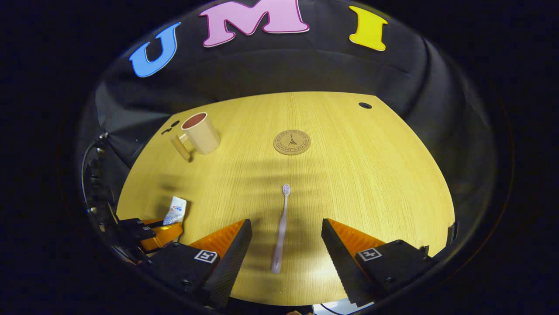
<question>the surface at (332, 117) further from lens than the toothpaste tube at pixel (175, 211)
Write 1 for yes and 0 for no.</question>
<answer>1</answer>
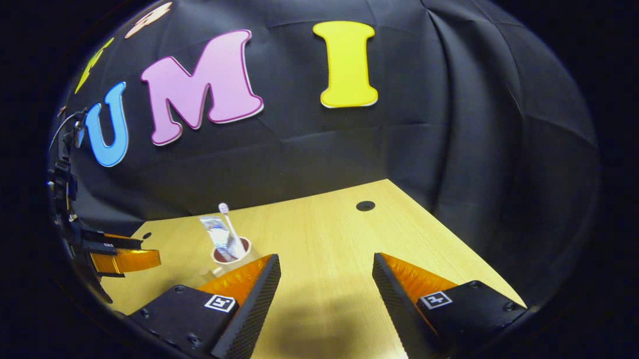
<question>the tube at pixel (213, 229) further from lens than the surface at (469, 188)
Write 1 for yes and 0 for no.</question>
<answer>0</answer>
